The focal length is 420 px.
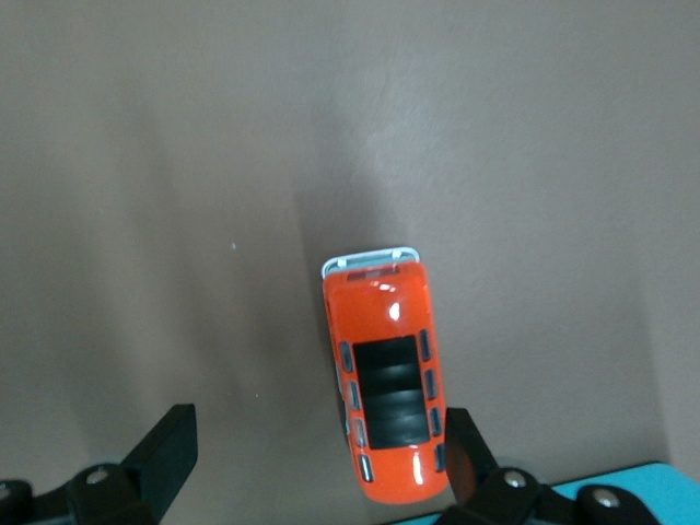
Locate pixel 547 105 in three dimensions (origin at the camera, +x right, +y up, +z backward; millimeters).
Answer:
(104, 85, -225)

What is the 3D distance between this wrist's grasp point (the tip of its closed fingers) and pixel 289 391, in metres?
0.085

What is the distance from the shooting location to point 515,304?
239 millimetres

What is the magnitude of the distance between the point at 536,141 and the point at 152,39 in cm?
20.9

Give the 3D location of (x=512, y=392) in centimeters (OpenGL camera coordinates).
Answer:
(9.3, -7.5, -24.6)

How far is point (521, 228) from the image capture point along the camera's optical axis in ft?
0.766

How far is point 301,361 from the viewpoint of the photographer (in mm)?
241

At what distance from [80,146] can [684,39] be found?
32.4cm

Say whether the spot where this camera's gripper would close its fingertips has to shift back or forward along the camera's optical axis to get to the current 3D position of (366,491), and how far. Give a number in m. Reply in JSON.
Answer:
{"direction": "forward", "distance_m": 0.036}

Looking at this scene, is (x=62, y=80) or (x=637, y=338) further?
(x=637, y=338)

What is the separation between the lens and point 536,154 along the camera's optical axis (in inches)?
8.98

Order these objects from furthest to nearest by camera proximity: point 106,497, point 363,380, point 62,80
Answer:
point 62,80 > point 363,380 > point 106,497

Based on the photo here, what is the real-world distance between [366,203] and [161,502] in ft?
0.530

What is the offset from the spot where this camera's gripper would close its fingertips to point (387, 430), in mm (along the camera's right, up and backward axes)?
(26, -14, -24)

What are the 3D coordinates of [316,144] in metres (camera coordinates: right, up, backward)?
(-0.019, 0.064, -0.225)

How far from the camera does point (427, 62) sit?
22.1cm

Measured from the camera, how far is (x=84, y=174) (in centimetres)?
22.5

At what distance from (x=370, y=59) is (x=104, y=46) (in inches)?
5.42

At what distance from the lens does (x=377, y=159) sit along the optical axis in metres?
0.227

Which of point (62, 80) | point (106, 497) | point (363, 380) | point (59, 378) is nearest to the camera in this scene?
point (106, 497)

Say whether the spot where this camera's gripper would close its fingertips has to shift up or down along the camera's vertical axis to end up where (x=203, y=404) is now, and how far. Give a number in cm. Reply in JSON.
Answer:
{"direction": "down", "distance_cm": 2.1}

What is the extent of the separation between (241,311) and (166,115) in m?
0.112

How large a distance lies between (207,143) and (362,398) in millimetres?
153

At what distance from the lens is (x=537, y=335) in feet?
0.794

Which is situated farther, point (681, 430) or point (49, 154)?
point (681, 430)

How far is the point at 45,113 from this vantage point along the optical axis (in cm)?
22.0

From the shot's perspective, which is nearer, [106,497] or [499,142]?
[106,497]
